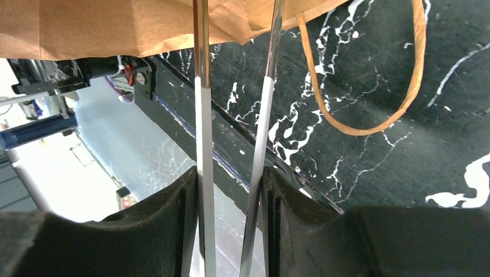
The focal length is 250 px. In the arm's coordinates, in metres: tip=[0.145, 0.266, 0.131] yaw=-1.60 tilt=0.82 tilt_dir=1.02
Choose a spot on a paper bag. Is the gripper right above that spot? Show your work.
Paper bag: pixel (51, 29)
Going straight down, the gripper lands at: (322, 114)
Error right in the picture ≈ -0.136 m
Error up in the picture ≈ 0.071 m
Picture right, in the arm's axes = (cos(yaw), sin(yaw)) = (cos(-1.60), sin(-1.60)) = (-0.029, -1.000)
Picture up, in the arm's axes = (-sin(yaw), cos(yaw)) = (1.000, -0.029)
Move = error right * picture right + error up * picture up = -0.136 * (-0.029, -1.000) + 0.071 * (1.000, -0.029) = (0.075, 0.134) m
New position = tip + move = (0.145, 0.266) + (0.075, 0.134) = (0.220, 0.400) m
Length of the move = sqrt(0.075^2 + 0.134^2) = 0.154 m
Lined up (within 0.02 m)? 0.154 >= 0.02, so no
